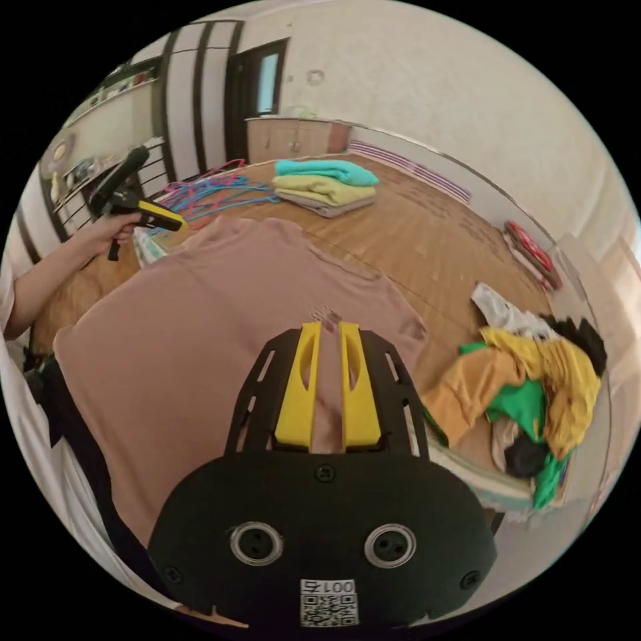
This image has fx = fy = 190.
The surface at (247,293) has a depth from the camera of 0.300 meters.
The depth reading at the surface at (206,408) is 0.202 meters.
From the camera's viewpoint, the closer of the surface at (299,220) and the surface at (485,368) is the surface at (485,368).
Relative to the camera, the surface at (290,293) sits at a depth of 0.315 meters.
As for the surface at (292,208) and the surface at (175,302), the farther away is the surface at (292,208).
